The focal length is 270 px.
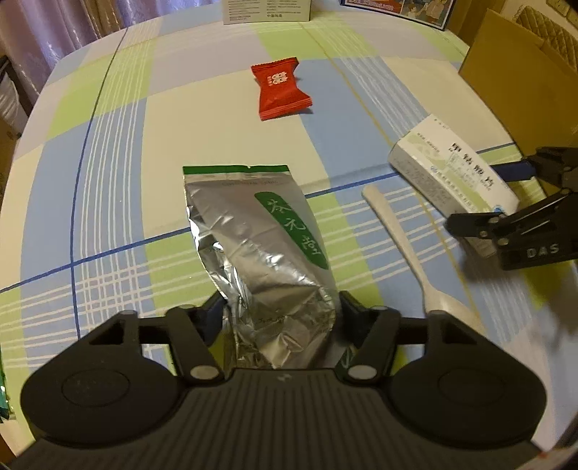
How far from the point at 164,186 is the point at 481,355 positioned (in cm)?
21.7

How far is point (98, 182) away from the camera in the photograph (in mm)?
195

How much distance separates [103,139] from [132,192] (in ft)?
0.286

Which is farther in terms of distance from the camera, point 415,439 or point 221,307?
point 221,307

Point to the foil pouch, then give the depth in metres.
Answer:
[260, 238], 0.131 metres

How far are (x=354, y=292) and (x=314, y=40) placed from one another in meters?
0.319

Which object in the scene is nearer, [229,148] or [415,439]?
[415,439]

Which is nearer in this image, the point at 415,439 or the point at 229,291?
the point at 415,439

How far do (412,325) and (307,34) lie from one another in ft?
1.228

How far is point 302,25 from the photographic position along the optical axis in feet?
1.032

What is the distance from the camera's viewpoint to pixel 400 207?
0.197 m

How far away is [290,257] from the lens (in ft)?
0.412

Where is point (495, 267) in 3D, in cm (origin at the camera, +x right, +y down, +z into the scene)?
(18.1, 3.2, 17.7)

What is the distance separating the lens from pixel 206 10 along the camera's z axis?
1.121ft

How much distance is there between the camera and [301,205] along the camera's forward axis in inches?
6.26

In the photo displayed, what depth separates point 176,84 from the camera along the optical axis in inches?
9.74

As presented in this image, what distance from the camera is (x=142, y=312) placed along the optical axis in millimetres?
157

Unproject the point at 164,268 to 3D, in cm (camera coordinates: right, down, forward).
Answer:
(-8.2, 2.6, 17.0)
